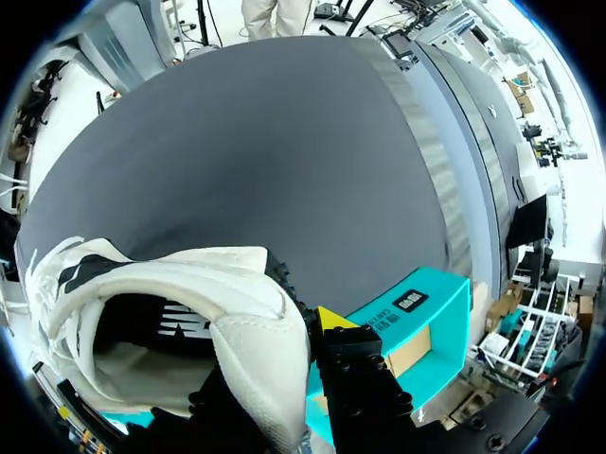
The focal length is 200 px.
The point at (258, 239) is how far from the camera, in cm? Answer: The point at (258, 239) sits about 32.1 cm away.
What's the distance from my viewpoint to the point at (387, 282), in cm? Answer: I'd estimate 37.9 cm.
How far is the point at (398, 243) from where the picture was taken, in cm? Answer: I'd say 38.2 cm.
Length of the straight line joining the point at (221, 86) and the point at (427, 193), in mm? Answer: It's about 510 mm.
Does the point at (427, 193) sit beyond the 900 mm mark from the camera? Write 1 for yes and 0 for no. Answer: 0
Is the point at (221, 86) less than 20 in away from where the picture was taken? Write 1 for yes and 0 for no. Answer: 1
